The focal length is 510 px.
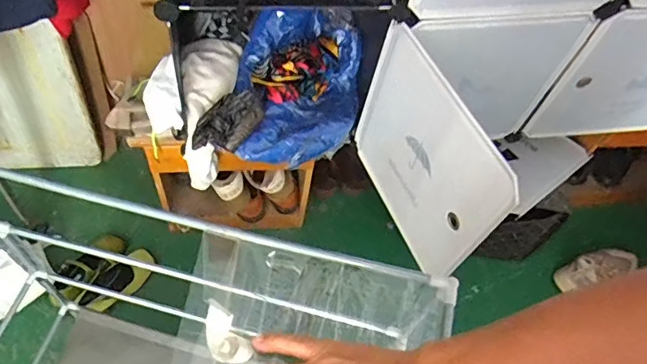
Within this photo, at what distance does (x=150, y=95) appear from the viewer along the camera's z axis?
1.022m

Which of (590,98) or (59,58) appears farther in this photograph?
(59,58)

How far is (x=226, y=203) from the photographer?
1398mm

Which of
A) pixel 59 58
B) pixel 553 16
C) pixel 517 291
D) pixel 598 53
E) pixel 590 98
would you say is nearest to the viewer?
pixel 553 16

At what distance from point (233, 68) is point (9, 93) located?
0.758 metres

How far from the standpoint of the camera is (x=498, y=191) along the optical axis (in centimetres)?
70.1

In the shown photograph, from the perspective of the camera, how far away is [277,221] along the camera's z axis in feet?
4.907

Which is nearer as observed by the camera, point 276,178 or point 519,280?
point 276,178

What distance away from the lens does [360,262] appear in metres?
0.518

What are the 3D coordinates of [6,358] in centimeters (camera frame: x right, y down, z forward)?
(-82.1, 45.8, 126.5)

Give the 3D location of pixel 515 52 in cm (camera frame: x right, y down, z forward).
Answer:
(33.8, -22.8, 91.7)

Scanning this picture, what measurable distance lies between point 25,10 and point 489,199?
1.027m

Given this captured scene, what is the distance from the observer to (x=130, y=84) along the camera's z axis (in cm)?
110.9

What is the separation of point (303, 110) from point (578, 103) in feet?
1.899

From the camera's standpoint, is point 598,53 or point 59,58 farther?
point 59,58

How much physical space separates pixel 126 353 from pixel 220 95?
528 mm

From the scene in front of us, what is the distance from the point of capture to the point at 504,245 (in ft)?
4.992

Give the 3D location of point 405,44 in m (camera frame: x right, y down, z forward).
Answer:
(0.129, -0.218, 0.811)

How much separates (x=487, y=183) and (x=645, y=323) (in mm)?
405

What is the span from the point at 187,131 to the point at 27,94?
0.678m

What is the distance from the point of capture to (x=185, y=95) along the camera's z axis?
992 millimetres

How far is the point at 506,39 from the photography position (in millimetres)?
880

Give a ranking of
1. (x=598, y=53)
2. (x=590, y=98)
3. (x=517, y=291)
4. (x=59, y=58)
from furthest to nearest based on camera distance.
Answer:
1. (x=517, y=291)
2. (x=59, y=58)
3. (x=590, y=98)
4. (x=598, y=53)
